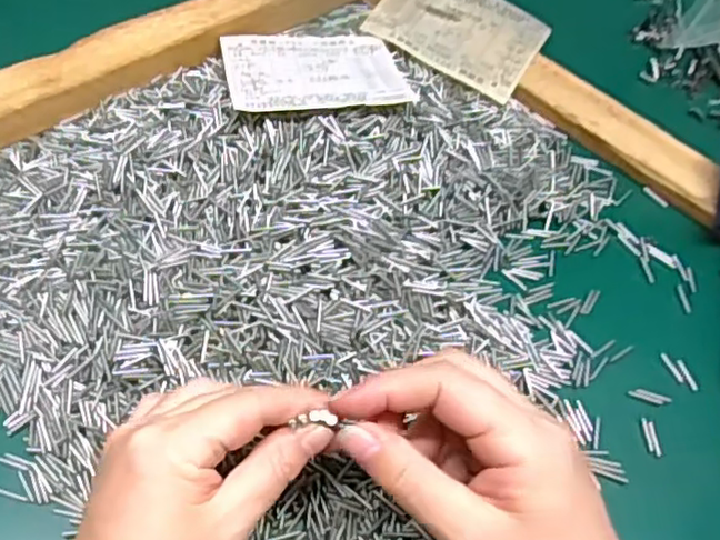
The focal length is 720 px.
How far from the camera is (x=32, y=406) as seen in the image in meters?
0.326

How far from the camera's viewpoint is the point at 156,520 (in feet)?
0.763

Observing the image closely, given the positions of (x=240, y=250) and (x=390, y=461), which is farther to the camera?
(x=240, y=250)

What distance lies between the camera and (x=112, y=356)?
1.109 ft

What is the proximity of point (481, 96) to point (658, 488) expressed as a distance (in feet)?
0.848

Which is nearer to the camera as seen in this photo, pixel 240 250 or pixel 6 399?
pixel 6 399

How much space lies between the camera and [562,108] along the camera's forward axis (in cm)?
49.7

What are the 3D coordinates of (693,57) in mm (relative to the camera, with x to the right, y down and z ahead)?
(226, -147, 563)

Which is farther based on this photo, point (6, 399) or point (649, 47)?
point (649, 47)

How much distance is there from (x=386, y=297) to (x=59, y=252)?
0.583ft

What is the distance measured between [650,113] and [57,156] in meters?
0.399

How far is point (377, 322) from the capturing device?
1.225 feet

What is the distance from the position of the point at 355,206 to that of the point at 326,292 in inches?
2.51

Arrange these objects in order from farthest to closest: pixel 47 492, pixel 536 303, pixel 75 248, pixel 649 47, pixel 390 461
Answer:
1. pixel 649 47
2. pixel 536 303
3. pixel 75 248
4. pixel 47 492
5. pixel 390 461

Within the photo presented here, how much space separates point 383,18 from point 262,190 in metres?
0.169

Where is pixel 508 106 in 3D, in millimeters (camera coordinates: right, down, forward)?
(92, -106, 501)

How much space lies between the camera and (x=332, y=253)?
0.388 meters

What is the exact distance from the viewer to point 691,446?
1.287 feet

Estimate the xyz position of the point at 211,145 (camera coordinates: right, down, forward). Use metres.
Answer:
(-0.089, -0.074, 0.422)

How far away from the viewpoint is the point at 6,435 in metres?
0.318

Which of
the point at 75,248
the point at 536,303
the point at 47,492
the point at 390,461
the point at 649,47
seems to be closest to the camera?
the point at 390,461

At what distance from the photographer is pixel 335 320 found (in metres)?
0.369

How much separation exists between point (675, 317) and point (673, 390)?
4.8 centimetres
